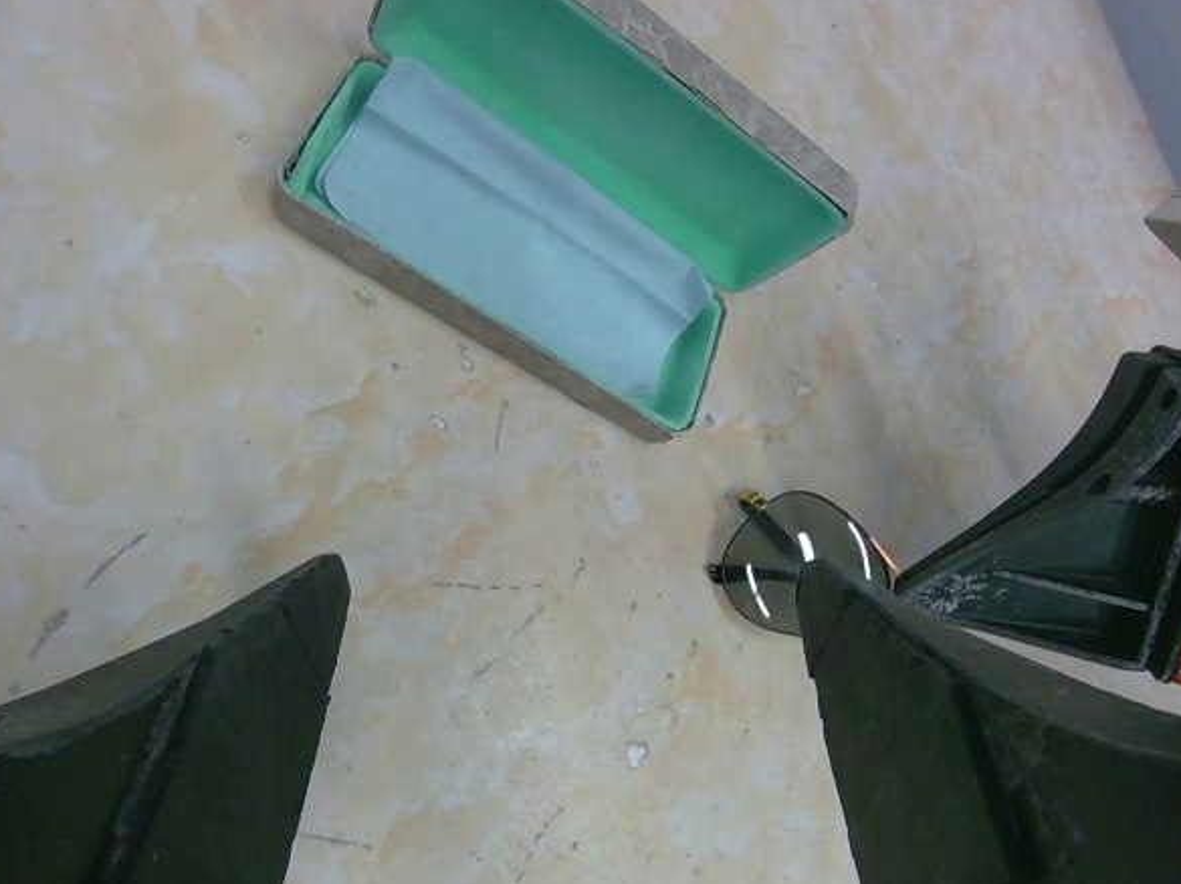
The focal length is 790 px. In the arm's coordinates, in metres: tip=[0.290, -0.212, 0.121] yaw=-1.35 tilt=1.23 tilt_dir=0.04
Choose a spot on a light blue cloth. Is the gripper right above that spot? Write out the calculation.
Light blue cloth: pixel (428, 174)
Going straight down, the gripper lands at: (419, 637)
Error right in the picture ≈ -0.012 m
Error up in the picture ≈ 0.153 m
Picture right, in the arm's axes = (cos(yaw), sin(yaw)) = (cos(-1.35), sin(-1.35)) = (0.219, -0.976)
Picture up, in the arm's axes = (-sin(yaw), cos(yaw)) = (0.976, 0.219)
Move = error right × picture right + error up × picture up = -0.012 × (0.219, -0.976) + 0.153 × (0.976, 0.219) = (0.147, 0.045) m
Target = tip + move = (0.290, -0.212) + (0.147, 0.045) = (0.437, -0.167) m
Distance to move = √(0.147² + 0.045²) = 0.154 m
Lined up (within 0.02 m)? 0.154 ≥ 0.02, so no
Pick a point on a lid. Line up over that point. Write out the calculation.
Lid: pixel (527, 53)
Going straight down, the gripper lands at: (419, 637)
Error right in the picture ≈ 0.005 m
Error up in the picture ≈ 0.170 m
Picture right, in the arm's axes = (cos(yaw), sin(yaw)) = (cos(-1.35), sin(-1.35)) = (0.219, -0.976)
Picture up, in the arm's axes = (-sin(yaw), cos(yaw)) = (0.976, 0.219)
Move = error right × picture right + error up × picture up = 0.005 × (0.219, -0.976) + 0.170 × (0.976, 0.219) = (0.167, 0.032) m
Target = tip + move = (0.290, -0.212) + (0.167, 0.032) = (0.457, -0.180) m
Distance to move = √(0.167² + 0.032²) = 0.170 m
Lined up to begin with (within 0.02 m)? 0.170 ≥ 0.02, so no
